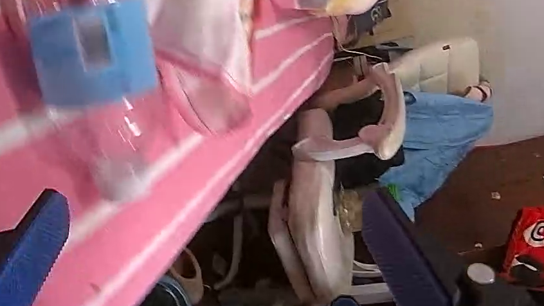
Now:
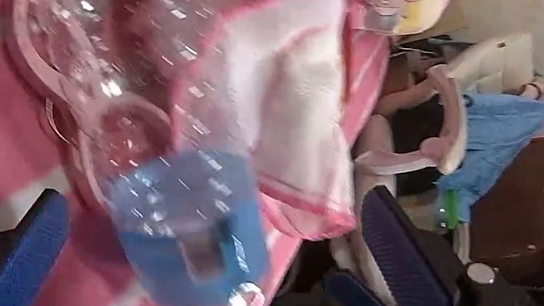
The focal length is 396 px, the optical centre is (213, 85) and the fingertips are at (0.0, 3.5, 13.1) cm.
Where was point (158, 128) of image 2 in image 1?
out of view
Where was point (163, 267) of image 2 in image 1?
[59, 53]
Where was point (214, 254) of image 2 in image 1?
[102, 42]
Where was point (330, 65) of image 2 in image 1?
out of view
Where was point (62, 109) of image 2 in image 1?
out of view
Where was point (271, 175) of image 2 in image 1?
[171, 43]
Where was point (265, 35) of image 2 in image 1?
out of view
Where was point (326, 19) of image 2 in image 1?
out of view
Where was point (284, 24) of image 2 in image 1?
out of view
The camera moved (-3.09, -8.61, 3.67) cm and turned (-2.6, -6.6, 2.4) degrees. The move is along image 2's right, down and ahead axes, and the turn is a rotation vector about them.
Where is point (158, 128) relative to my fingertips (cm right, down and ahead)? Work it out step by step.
In image 1: out of view, so can't triangulate
Estimated depth ≈ 15.8 cm
Right of the camera = (x - centre x) × depth / focal length = (158 - 213) × 15.8 / 396 = -2.2 cm
Down from the camera = (y - centre y) × depth / focal length = (128 - 85) × 15.8 / 396 = 1.7 cm
From the fingertips = (right, down, depth) - fingertips = (-2.2, 1.7, 15.8) - (0.0, 3.5, 13.1) = (-2.2, -1.8, 2.7) cm
Would the fingertips close on that exact spot? no
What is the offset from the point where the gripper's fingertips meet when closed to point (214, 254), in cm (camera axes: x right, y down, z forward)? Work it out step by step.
In image 1: (102, 42)
Lens distortion: large, but it has little effect on this depth
Corrected for the turn = (102, 42) rotated by (2.6, 6.6, -2.4) degrees = (147, 29)
Shift in y = 29 - 254 = -225 px
Pixels from centre = 29 - 85 = -56 px
Depth = (focal length × move down - pixels from centre × move ahead) / shift = (396 × (-8.61) - (-56) × 3.67) / (-225) = (-3409.56 - (-205.52)) / (-225) = -3204.04 / (-225) = 14.2 cm
Right of the camera ≈ 0.0 cm
Down from the camera ≈ 6.5 cm
From the fingertips = (right, down, depth) - fingertips = (0.0, 6.5, 14.2) - (0.0, 3.5, 13.1) = (0.0, 3.0, 1.1) cm
Would the fingertips close on that exact spot? no
